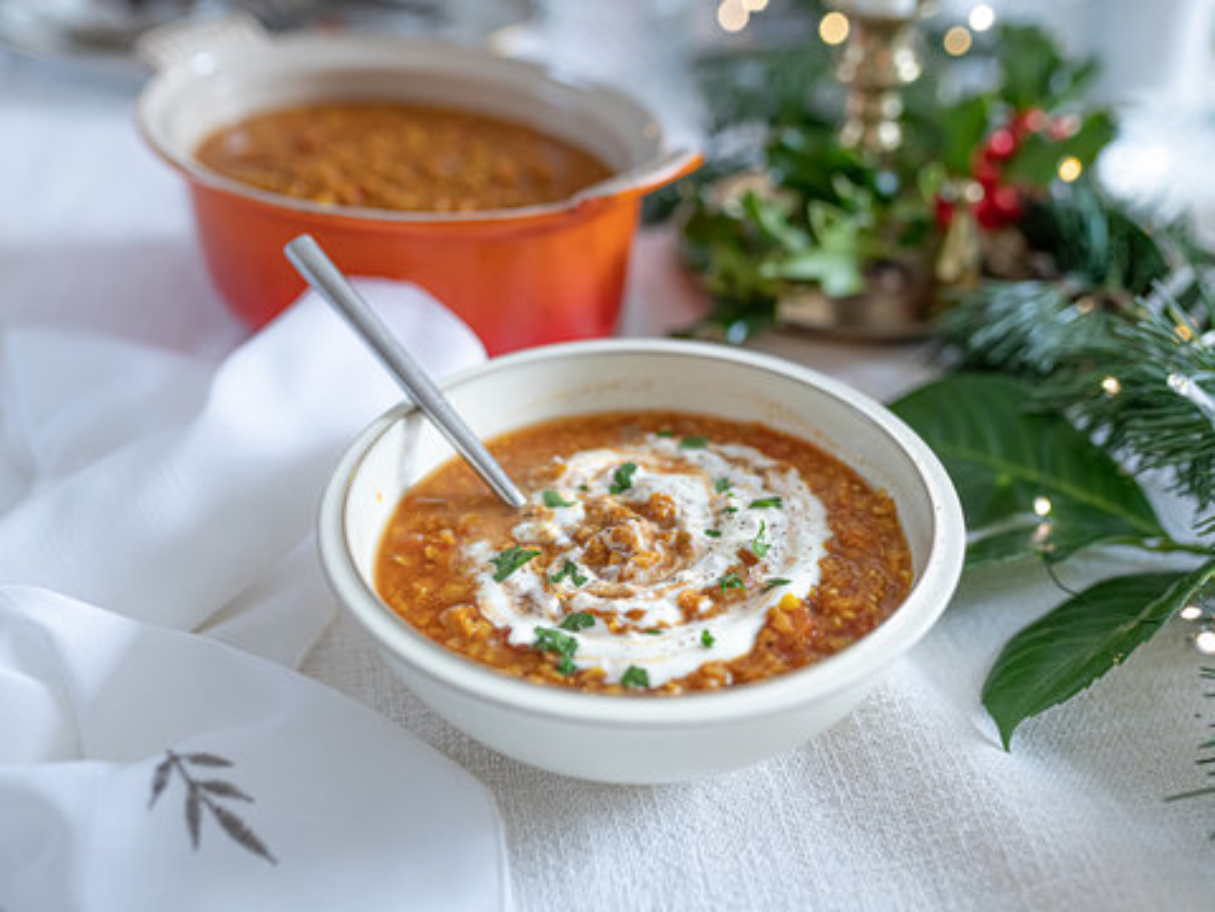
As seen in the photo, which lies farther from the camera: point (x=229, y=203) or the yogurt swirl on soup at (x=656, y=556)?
Point (x=229, y=203), I'd say.
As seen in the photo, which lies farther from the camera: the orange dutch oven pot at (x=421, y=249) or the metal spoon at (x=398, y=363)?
The orange dutch oven pot, I'd say.
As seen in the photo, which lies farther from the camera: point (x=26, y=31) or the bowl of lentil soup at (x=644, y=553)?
Point (x=26, y=31), I'd say.
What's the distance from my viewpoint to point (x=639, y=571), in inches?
Roughly 20.4 in.
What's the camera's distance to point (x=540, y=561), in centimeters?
Around 52.5 cm.
